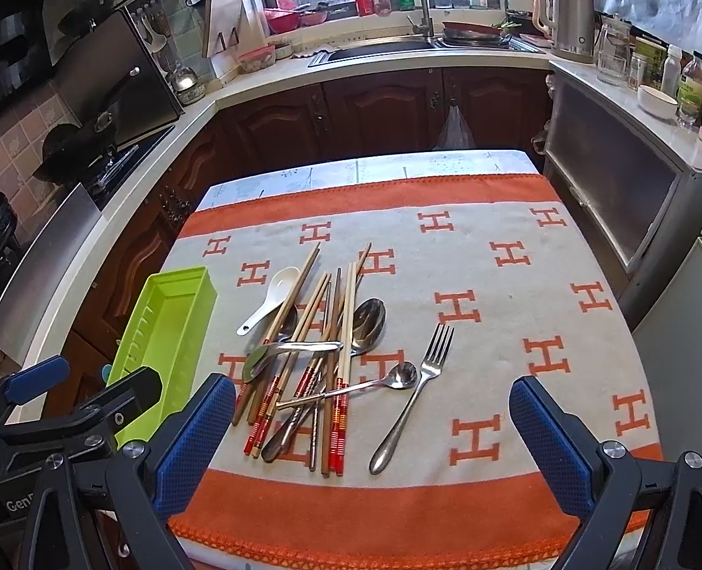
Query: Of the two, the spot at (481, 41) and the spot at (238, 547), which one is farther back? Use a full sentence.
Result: Given the spot at (481, 41) and the spot at (238, 547), the farther one from the lens is the spot at (481, 41).
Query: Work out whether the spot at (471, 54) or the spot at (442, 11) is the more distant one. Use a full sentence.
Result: Looking at the spot at (471, 54) and the spot at (442, 11), the one further back is the spot at (442, 11).
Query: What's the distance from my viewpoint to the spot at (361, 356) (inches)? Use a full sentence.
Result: Seen from the camera, the spot at (361, 356) lies at a depth of 13.7 inches.
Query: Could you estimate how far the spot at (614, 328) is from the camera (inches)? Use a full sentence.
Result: Seen from the camera, the spot at (614, 328) lies at a depth of 11.5 inches.
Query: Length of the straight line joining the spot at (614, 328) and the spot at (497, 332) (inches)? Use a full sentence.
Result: The estimated distance from the spot at (497, 332) to the spot at (614, 328) is 6.0 inches.
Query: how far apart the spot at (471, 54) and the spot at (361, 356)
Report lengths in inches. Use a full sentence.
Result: Taking depth into account, the spot at (471, 54) and the spot at (361, 356) are 37.2 inches apart.
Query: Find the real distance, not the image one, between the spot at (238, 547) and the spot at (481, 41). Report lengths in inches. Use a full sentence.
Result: In the real scene, the spot at (238, 547) and the spot at (481, 41) are separated by 54.6 inches, point to point.
